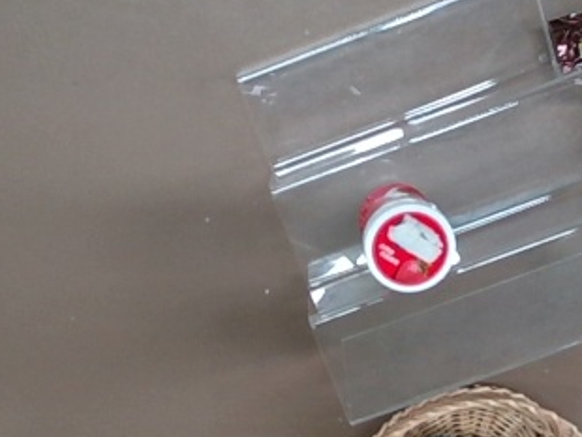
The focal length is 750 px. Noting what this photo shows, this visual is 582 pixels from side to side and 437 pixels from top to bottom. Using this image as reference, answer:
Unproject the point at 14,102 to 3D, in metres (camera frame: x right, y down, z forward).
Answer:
(-0.207, -0.087, 0.582)

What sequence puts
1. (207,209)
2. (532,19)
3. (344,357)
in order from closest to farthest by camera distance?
(344,357), (532,19), (207,209)

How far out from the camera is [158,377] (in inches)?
24.70

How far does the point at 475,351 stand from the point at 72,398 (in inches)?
13.53

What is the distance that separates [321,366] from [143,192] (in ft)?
0.666

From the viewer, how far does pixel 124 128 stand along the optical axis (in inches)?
22.94

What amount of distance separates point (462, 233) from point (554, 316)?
0.368ft

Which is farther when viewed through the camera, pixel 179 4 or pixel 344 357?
pixel 179 4

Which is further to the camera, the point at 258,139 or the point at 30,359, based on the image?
the point at 30,359

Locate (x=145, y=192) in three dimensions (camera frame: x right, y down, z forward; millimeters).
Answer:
(-113, -20, 594)

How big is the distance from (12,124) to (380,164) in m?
0.280

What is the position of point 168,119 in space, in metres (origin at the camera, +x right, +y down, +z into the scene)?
(-0.093, -0.076, 0.579)

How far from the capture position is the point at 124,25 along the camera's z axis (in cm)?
56.4

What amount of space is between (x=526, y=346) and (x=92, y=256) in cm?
34.1

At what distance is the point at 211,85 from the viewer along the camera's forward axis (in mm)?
571

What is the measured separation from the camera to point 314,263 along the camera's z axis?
23.38 inches

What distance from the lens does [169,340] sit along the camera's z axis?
0.620 metres

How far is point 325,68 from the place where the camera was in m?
0.559

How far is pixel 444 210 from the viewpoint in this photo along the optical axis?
579 mm

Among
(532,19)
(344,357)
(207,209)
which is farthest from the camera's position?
(207,209)

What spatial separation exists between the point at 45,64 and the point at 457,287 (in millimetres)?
353

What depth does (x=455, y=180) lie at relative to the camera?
0.576m

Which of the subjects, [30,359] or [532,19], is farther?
[30,359]
